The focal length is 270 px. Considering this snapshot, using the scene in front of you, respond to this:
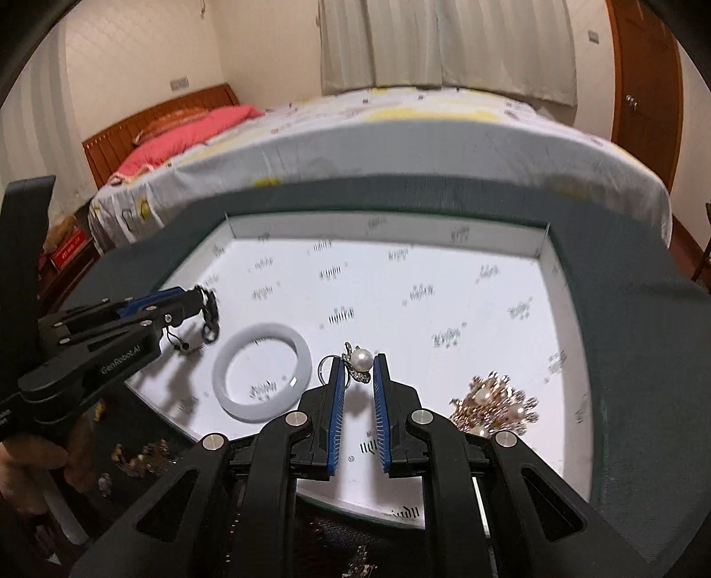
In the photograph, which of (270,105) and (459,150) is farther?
(270,105)

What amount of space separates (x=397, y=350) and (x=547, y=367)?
0.10 meters

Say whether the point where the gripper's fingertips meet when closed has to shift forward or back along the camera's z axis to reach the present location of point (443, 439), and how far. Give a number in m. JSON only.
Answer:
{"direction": "back", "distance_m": 0.066}

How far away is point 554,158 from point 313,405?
1.549ft

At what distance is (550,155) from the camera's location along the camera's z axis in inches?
12.16

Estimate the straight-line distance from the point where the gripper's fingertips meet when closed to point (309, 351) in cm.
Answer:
4.6

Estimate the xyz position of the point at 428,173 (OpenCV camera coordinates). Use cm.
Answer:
(11.1, -20.0, 39.6)

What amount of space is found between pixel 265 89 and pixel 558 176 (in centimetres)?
212.7

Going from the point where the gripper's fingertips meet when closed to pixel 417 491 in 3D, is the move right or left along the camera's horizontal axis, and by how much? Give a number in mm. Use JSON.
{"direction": "right", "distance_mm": 26}

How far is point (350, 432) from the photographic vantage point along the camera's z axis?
0.429ft

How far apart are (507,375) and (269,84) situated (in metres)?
2.28

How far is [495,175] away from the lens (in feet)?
1.18

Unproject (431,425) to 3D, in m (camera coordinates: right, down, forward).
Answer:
(0.020, 0.036, 0.069)

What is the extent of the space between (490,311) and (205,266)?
0.27 m

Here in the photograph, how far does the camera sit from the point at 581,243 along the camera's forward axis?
8.57 inches

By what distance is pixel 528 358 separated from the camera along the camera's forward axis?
141 mm

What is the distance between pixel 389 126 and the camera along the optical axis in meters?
0.38

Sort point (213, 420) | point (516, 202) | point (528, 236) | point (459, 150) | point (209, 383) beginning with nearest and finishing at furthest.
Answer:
point (213, 420) < point (209, 383) < point (528, 236) < point (516, 202) < point (459, 150)

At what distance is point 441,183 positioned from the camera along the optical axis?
36.1 centimetres

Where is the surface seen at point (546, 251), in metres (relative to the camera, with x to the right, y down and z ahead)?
(0.150, -0.037, 0.179)

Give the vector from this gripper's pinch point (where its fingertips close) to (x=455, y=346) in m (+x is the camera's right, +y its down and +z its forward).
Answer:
(0.058, -0.007, 0.028)

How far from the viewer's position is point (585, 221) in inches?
10.16

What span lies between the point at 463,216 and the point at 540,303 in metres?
0.09

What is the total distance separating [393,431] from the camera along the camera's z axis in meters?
0.07

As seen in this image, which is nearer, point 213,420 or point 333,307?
point 213,420

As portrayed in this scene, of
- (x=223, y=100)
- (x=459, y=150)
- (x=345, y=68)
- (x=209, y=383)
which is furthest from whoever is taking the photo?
(x=223, y=100)

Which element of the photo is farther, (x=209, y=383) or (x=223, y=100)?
(x=223, y=100)
